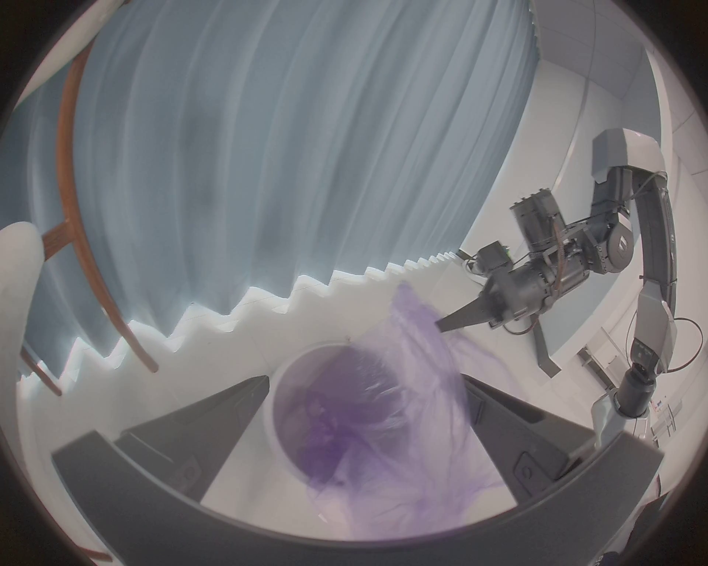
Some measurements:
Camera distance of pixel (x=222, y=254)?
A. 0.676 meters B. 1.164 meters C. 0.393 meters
C. 0.393 meters
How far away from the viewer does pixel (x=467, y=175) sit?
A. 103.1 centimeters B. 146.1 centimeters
A. 103.1 centimeters
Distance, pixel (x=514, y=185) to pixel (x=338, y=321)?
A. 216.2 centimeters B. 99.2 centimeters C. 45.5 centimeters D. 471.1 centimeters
A. 216.2 centimeters
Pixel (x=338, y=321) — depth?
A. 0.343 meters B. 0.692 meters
B. 0.692 meters
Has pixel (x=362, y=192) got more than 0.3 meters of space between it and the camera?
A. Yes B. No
A. Yes
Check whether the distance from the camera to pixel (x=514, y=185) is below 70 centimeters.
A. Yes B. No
B. No
